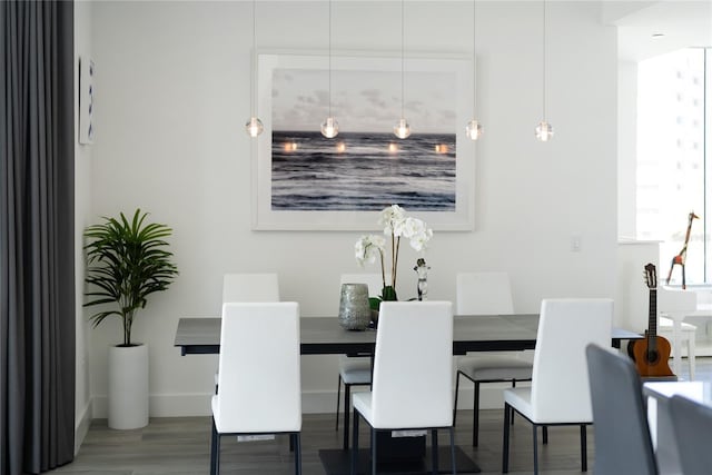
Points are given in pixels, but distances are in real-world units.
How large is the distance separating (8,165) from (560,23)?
3712 millimetres

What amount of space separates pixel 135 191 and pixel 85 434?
1516mm

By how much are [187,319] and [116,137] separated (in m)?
1.46

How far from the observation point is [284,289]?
5770 mm

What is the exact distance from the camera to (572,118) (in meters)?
5.99

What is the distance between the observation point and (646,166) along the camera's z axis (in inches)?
317

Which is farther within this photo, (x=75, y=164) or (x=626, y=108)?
(x=626, y=108)

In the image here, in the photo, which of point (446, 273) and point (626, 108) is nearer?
point (446, 273)

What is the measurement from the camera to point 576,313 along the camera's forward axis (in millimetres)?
4012

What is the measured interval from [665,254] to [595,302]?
4426 mm

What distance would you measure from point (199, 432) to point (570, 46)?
138 inches

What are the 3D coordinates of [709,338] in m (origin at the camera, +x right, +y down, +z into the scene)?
(3.16, 0.91, 7.91)

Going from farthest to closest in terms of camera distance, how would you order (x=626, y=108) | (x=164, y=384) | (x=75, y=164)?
1. (x=626, y=108)
2. (x=164, y=384)
3. (x=75, y=164)

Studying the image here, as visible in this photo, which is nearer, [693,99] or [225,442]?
[225,442]

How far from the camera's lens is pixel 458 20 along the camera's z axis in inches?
231

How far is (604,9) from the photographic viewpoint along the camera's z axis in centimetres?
594

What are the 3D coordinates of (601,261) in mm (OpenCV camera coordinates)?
(1682, 168, 6062)

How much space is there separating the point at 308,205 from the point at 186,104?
1013 mm

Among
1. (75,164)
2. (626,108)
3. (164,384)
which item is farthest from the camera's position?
(626,108)

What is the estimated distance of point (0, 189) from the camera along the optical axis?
3.99 meters

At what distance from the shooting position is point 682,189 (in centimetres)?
811

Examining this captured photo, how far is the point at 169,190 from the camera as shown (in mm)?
5645

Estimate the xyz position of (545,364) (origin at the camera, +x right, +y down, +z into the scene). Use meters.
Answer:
(0.87, 0.58, 4.04)
